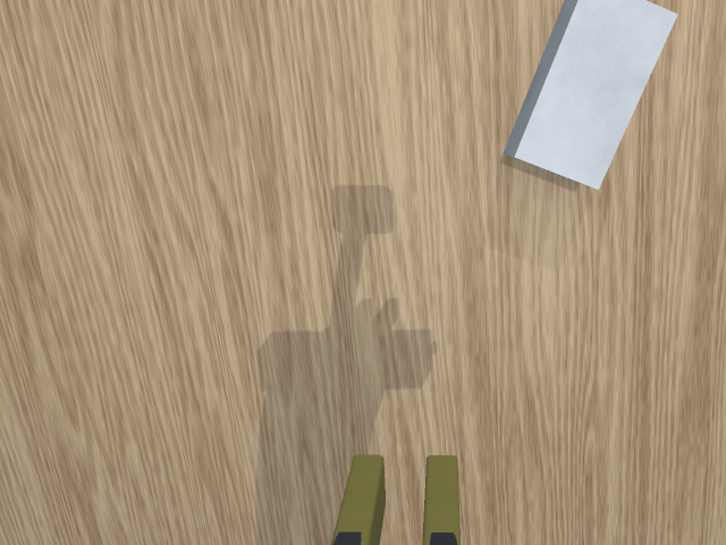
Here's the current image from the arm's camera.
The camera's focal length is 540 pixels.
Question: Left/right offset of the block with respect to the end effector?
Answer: Just about 0.100 metres to the right.

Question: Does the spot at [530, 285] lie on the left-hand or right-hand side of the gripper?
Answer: right

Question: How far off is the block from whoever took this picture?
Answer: About 0.338 metres.

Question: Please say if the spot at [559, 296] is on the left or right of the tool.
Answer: Pretty sure it's right.

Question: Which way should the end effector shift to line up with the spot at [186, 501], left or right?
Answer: left

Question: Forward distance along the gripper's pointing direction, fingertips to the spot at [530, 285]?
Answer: The spot at [530, 285]: 0.292 metres.

